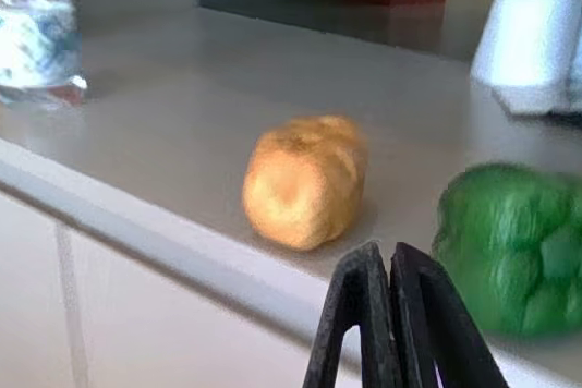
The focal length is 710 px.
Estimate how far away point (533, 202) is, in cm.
28.2
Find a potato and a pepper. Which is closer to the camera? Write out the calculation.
Potato: pixel (304, 179), depth ~ 35.5 cm
Pepper: pixel (530, 249), depth ~ 28.5 cm
Comparison: 28.5 < 35.5
Closer to the camera: pepper
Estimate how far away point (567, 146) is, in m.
0.575
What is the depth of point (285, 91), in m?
0.677
